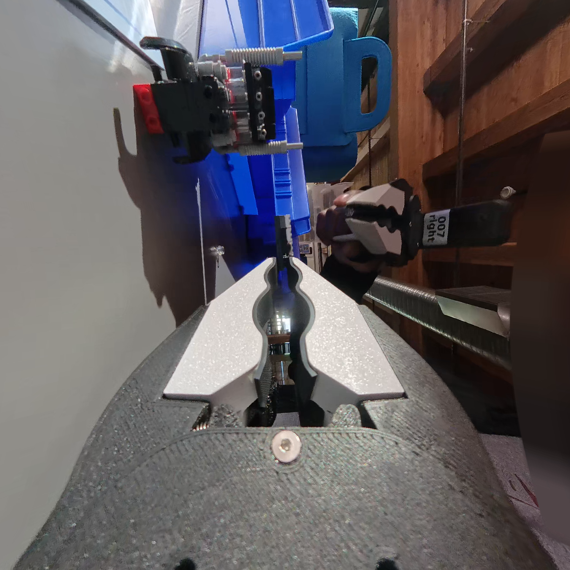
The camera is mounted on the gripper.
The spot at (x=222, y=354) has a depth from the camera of 7.5 centimeters.
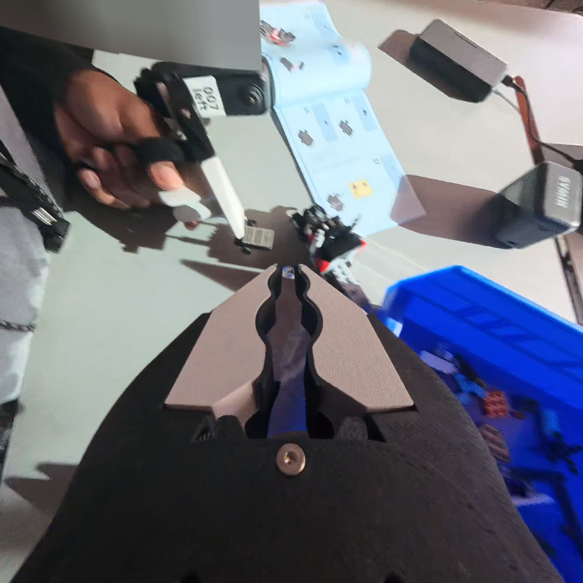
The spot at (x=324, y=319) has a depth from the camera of 9.4 centimeters.
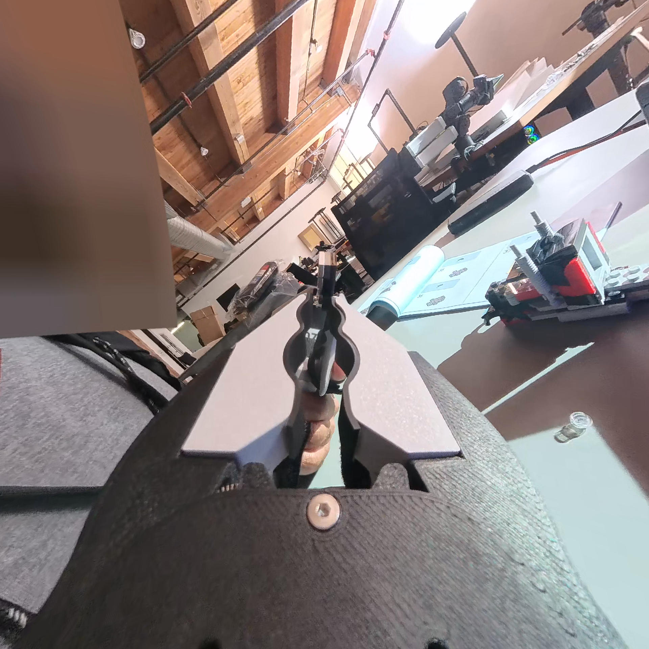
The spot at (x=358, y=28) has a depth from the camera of 453.3 centimeters.
